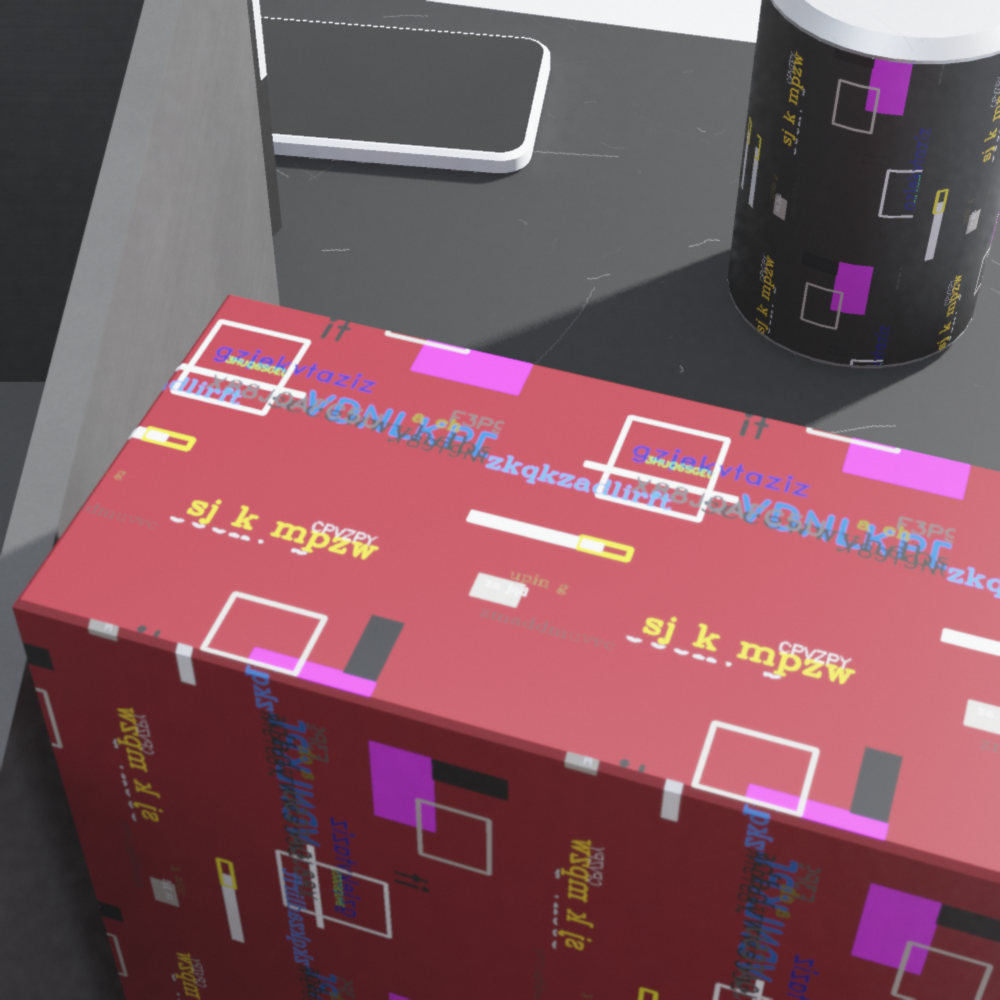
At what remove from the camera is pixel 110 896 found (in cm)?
24.9

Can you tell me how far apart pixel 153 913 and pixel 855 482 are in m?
0.111

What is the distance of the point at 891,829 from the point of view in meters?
0.185

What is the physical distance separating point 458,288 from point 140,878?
13.12 inches

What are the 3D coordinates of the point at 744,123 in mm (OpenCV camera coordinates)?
(83, -127, 614)

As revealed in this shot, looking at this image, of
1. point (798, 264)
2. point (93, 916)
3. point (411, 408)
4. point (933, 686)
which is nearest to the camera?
point (933, 686)

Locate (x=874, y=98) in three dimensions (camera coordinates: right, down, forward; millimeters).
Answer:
(95, -101, 460)

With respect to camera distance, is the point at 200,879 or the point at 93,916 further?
the point at 93,916

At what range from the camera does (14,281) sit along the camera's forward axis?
49.3cm

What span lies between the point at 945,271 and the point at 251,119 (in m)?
0.195

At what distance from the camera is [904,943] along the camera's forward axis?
195 millimetres

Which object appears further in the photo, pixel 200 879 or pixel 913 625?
pixel 200 879

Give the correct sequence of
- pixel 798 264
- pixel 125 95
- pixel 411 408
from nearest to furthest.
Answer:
pixel 411 408
pixel 125 95
pixel 798 264

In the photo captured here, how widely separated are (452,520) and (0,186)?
0.295 metres

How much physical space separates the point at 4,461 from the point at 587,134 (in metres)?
0.229

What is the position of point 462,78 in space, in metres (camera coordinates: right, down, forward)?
(-0.013, -0.143, 0.618)

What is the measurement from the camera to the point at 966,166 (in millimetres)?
477

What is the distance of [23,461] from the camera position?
1.631ft

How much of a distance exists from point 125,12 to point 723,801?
307mm

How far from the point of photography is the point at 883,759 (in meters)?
0.191

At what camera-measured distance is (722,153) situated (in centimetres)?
60.3

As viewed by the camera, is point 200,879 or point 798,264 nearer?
point 200,879

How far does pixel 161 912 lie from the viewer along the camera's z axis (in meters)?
0.248
